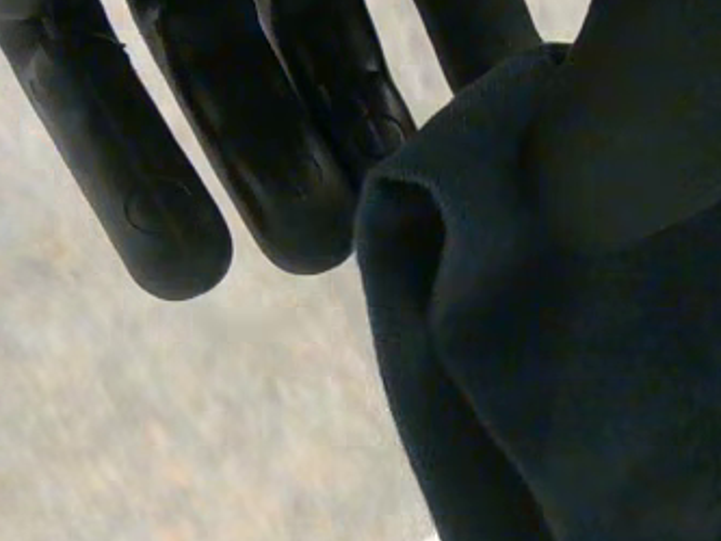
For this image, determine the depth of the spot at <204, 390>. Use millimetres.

739mm.

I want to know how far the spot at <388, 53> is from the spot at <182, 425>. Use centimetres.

37.6cm.

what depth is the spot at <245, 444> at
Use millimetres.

746mm.

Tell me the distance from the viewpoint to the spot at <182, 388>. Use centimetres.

73.6cm.

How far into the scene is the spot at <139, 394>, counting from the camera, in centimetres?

72.9cm.

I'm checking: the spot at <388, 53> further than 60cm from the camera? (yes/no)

Yes.

